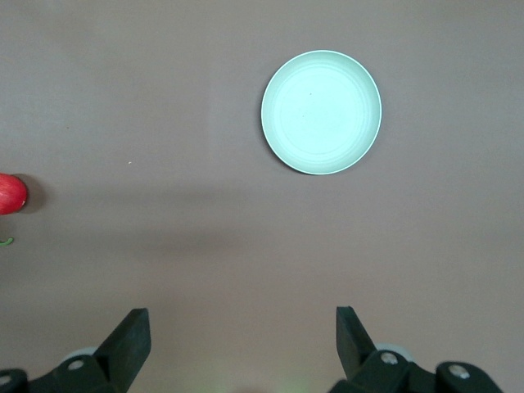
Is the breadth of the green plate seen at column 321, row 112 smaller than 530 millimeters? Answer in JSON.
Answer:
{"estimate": true}
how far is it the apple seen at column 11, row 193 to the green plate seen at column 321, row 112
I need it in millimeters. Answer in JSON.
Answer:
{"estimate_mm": 588}
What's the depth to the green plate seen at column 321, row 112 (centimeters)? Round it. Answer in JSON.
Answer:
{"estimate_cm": 61}
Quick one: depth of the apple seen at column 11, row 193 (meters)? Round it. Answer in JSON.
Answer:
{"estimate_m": 0.57}
